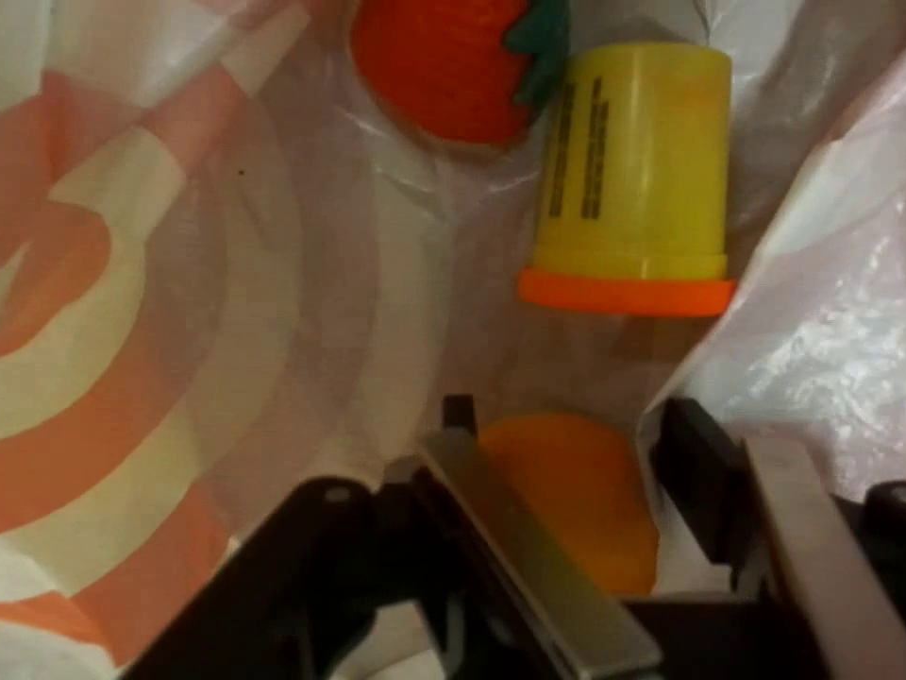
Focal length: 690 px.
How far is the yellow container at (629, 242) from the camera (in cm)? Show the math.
Actual size ≈ 5.5 cm
Edge pixels: (626, 44), (626, 314)
Size in pixels = 314 − 44 = 270 px
Distance = focal length × actual size / size in pixels = 690 × 5.5 / 270 = 14.1 cm
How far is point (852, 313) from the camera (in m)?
0.167
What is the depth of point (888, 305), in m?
0.166
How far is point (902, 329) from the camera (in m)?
0.167
